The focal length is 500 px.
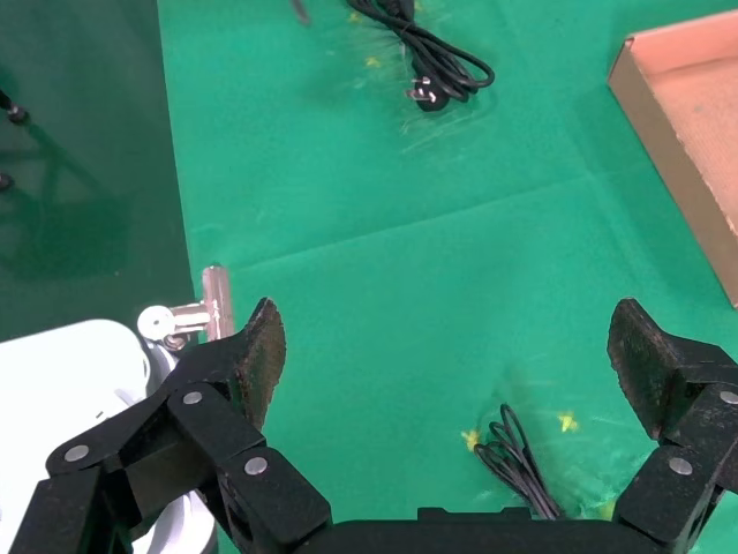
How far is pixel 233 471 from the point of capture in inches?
3.20

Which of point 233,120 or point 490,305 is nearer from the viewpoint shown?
point 490,305

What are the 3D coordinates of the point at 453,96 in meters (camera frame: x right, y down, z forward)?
(0.070, -0.149, 0.411)

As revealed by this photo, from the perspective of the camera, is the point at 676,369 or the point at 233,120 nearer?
the point at 676,369

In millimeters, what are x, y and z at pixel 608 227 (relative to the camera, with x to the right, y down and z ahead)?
(192, -39, 388)

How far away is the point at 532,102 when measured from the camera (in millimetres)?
444

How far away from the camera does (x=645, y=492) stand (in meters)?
0.070

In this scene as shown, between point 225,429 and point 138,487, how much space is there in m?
0.020

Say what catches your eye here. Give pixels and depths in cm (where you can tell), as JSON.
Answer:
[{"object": "data cable", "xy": [432, 57]}, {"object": "mouse cord", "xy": [514, 462]}, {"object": "box", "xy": [680, 150], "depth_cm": 37.1}]

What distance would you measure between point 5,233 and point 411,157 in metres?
1.295

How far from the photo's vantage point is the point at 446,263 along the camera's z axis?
14.87 inches

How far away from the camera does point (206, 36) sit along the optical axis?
0.486 m

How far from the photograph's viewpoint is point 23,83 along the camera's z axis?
1525 mm

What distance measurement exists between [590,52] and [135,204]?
1209 millimetres

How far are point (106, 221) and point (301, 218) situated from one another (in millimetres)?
1125

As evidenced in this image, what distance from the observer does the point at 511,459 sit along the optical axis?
1.020 feet

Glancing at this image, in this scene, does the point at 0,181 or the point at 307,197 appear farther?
the point at 0,181

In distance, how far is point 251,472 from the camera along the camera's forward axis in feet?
0.265
